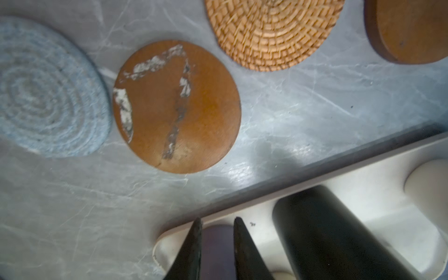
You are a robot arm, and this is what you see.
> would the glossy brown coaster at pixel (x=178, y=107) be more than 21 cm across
no
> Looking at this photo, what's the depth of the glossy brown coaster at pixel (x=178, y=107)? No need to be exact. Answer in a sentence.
The glossy brown coaster at pixel (x=178, y=107) sits 13 cm from the camera.
